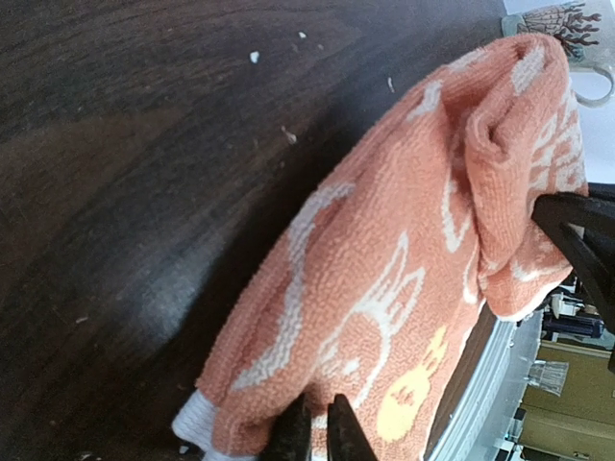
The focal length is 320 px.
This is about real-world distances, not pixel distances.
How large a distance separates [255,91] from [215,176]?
26 millimetres

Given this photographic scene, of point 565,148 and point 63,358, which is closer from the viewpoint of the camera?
point 63,358

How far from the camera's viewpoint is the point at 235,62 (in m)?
0.074

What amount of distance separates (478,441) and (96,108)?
0.458 m

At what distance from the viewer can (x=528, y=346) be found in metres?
0.501

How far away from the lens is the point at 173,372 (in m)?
0.070

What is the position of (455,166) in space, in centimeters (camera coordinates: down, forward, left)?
(-2.6, 10.3, -4.9)

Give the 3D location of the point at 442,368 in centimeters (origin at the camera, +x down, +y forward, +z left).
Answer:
(6.4, 14.5, -6.3)

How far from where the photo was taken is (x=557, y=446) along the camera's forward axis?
1.758m

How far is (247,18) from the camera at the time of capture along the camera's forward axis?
0.242 ft

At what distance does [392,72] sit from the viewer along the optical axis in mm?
122

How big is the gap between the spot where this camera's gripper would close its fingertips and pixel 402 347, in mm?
40

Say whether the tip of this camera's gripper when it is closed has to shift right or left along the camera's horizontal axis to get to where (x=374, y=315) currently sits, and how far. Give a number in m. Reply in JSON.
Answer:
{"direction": "right", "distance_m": 0.017}

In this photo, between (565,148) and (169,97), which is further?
(565,148)

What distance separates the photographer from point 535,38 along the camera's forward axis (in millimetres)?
83

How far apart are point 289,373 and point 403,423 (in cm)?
9.4

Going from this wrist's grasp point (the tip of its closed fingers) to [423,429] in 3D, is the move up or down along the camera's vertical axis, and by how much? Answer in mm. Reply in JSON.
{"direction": "down", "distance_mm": 45}

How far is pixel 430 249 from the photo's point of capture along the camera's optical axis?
0.110m

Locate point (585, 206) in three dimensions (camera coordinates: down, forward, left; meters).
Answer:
(-0.014, 0.103, -0.113)

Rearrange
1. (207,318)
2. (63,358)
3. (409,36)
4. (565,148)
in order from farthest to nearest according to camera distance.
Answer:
(409,36)
(565,148)
(207,318)
(63,358)

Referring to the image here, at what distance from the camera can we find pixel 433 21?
0.495 ft

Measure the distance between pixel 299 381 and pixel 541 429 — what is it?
2938 millimetres

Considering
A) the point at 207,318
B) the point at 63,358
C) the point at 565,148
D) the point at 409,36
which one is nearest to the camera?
the point at 63,358

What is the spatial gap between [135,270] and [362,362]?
0.244 ft

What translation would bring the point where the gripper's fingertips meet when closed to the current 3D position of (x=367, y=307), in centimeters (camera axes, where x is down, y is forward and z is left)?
(-3.3, 0.0, -1.4)

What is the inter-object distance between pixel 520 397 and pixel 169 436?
806 millimetres

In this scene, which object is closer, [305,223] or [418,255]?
[305,223]
